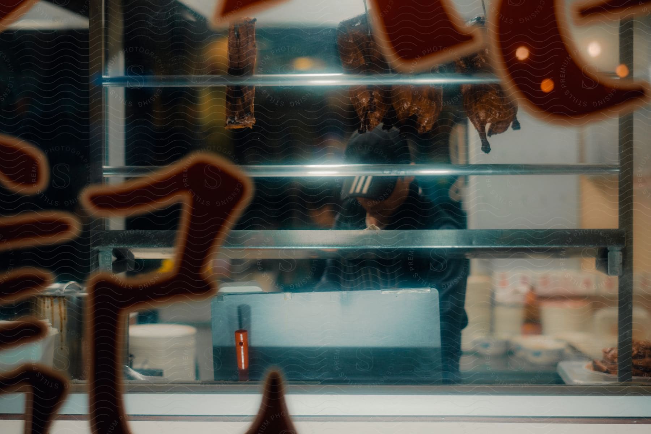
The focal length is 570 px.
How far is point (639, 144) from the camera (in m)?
1.394
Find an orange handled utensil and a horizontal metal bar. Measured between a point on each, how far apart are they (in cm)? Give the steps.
Orange handled utensil: pixel (242, 353), depth: about 146.3 cm
Horizontal metal bar: pixel (390, 241), depth: about 138.1 cm
Offset across the image: about 47.2 cm
Depth offset = 146.3 - 138.1 = 8.2 cm
Total distance = sqrt(offset across the image^2 + depth offset^2) = sqrt(47.2^2 + 8.2^2) = 47.9 cm
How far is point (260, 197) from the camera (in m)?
1.656
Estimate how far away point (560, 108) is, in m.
1.361
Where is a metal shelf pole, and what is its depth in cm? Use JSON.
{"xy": [388, 171], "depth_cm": 142.1}
